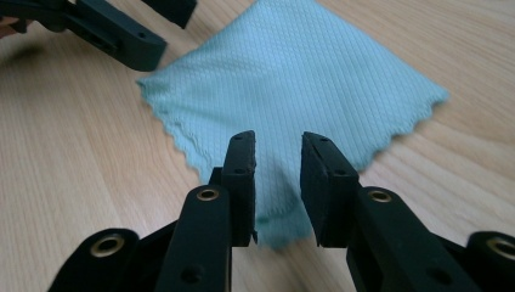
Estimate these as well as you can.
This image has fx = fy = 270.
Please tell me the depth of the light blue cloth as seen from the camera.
Approximately 0.164 m.
